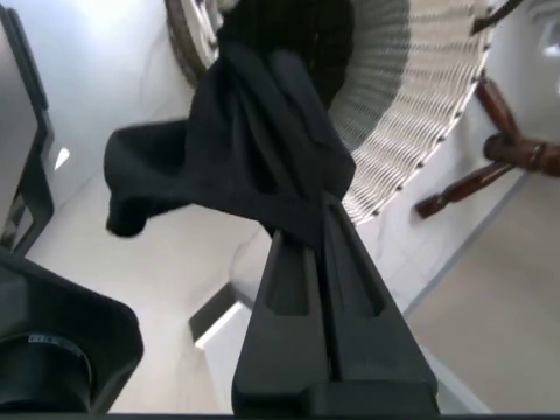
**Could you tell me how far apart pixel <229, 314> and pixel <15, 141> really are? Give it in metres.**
about 0.56 m

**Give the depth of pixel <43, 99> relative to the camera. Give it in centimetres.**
about 51 cm

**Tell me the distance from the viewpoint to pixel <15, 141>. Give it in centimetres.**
about 51 cm

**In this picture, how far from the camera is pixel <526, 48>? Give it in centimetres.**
about 103 cm

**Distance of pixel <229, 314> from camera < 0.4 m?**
no

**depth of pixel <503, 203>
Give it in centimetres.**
about 121 cm

